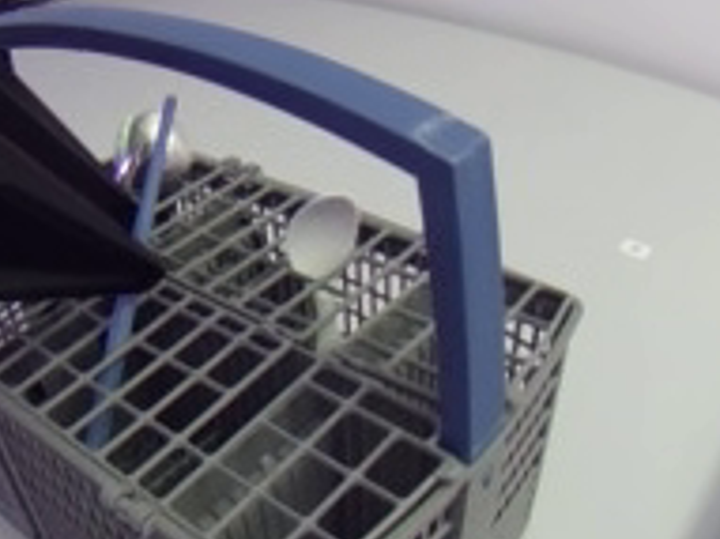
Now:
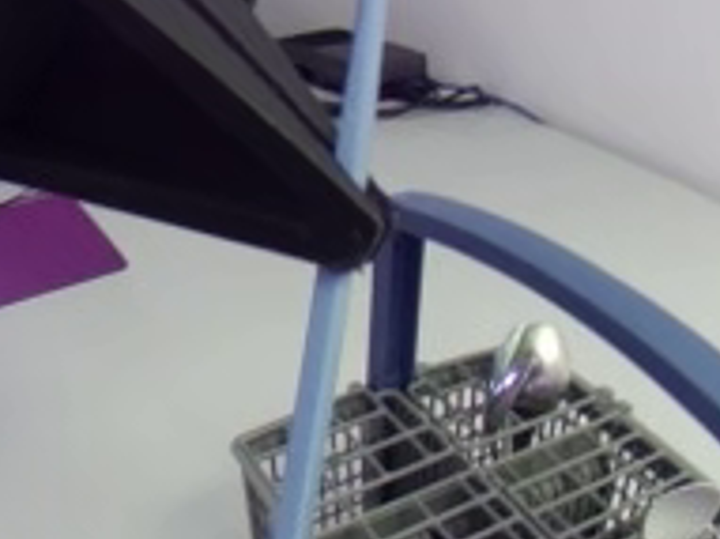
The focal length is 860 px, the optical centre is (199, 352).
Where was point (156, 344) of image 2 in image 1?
out of view
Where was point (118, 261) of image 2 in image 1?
out of view
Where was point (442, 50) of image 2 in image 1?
out of view
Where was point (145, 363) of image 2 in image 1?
out of view
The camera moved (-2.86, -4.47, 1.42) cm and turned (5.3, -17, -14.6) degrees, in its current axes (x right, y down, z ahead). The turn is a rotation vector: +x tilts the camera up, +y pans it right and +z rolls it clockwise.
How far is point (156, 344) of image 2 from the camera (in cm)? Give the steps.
Match in image 1: out of view, so can't triangulate
Depth by eye: about 64.0 cm
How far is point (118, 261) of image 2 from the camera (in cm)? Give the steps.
Match in image 1: out of view, so can't triangulate
Depth by eye: about 77.0 cm
